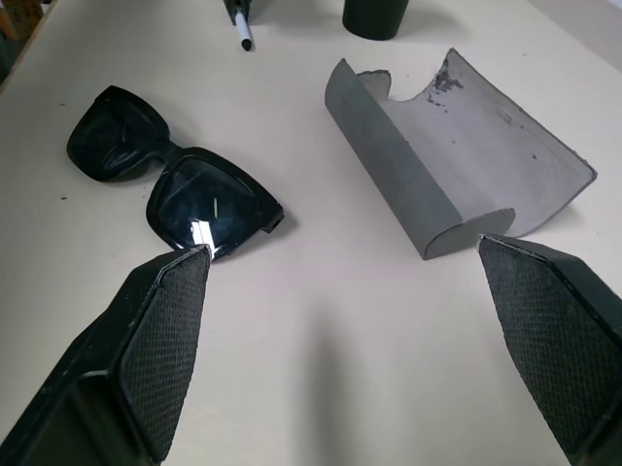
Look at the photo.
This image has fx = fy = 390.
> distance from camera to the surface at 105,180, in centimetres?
20.8 cm
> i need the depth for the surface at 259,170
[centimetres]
24.0 cm
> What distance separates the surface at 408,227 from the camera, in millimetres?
221 mm
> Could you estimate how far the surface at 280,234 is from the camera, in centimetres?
21.0 cm
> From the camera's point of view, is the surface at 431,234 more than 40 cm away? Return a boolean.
False
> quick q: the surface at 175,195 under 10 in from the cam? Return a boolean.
True
